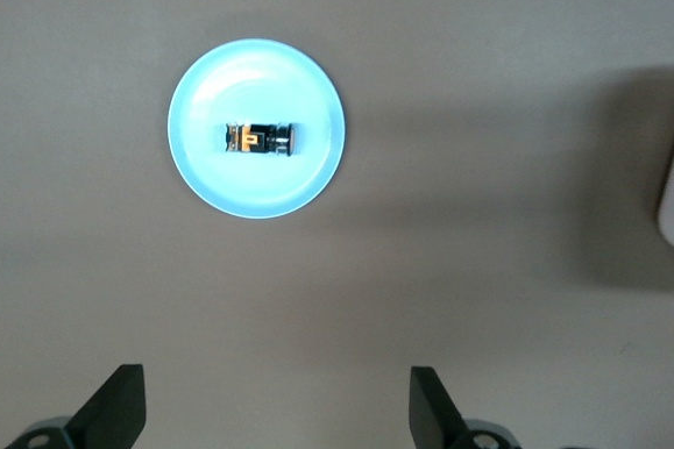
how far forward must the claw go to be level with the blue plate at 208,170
33.9 cm.
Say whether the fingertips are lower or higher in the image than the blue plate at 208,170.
Lower.
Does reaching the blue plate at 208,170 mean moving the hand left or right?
Left.
